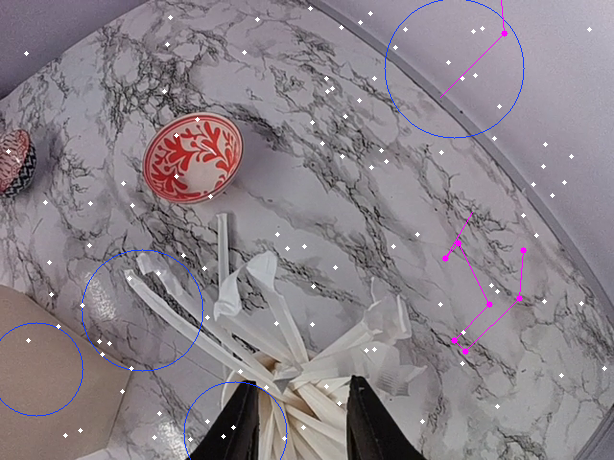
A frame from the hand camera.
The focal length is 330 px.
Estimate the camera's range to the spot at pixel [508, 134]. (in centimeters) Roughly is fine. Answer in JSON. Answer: {"estimate_cm": 38}
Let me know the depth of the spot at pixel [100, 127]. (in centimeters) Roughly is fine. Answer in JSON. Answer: {"estimate_cm": 43}
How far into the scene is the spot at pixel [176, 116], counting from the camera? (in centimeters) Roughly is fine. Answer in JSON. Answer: {"estimate_cm": 43}
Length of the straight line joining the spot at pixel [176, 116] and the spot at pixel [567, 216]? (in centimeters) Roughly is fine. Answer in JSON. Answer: {"estimate_cm": 57}
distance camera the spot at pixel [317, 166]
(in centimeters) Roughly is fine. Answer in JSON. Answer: {"estimate_cm": 39}
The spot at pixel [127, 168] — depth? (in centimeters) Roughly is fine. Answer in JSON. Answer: {"estimate_cm": 40}
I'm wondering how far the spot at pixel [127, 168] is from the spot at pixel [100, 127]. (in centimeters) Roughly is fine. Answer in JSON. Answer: {"estimate_cm": 11}
